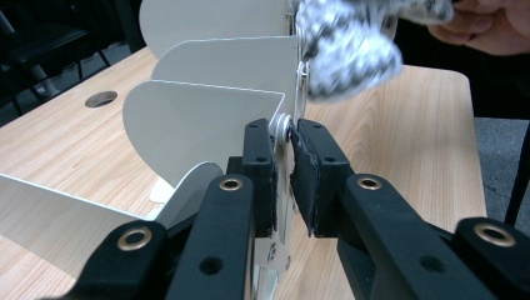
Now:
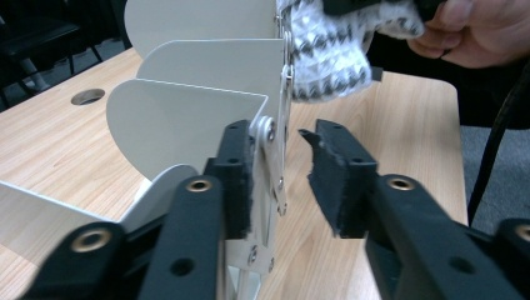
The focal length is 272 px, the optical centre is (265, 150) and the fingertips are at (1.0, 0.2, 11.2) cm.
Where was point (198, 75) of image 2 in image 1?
[213, 75]
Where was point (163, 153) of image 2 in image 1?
[179, 153]
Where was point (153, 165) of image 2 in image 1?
[169, 165]
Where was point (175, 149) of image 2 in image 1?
[192, 149]
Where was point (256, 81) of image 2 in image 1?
[271, 80]
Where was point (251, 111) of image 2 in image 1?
[269, 110]
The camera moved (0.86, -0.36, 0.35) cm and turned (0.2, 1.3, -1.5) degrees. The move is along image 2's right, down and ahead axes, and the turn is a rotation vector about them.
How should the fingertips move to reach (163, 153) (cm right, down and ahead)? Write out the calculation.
In image 1: (179, 153)
Lens distortion: small, but the parallax is too slight for a reliable depth
Depth by eye ≈ 17.0 cm
Right of the camera = (x − centre x) × depth ÷ focal length = (163 − 265) × 17.0 ÷ 272 = -6.4 cm
Down from the camera = (y − centre y) × depth ÷ focal length = (153 − 150) × 17.0 ÷ 272 = 0.2 cm
Offset = (right, down, depth) − fingertips = (-6.4, 0.2, 17.0) − (1.0, 0.2, 11.2) = (-7.4, 0.0, 5.8) cm
Would closing now pinch that exact spot? no
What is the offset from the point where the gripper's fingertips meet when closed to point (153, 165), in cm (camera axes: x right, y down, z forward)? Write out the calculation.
In image 1: (169, 165)
Lens distortion: small
With the camera's turn undone = (169, 165) rotated by (-0.2, -1.3, 1.5) degrees = (162, 163)
Parallax in x = 162 − 153 = 9 px, too small to triangulate
Depth by eye ≈ 17.7 cm
Right of the camera = (x − centre x) × depth ÷ focal length = (153 − 265) × 17.7 ÷ 272 = -7.3 cm
Down from the camera = (y − centre y) × depth ÷ focal length = (165 − 150) × 17.7 ÷ 272 = 1.0 cm
Offset = (right, down, depth) − fingertips = (-7.3, 1.0, 17.7) − (1.0, 0.2, 11.2) = (-8.3, 0.8, 6.5) cm
Would closing now pinch that exact spot? no
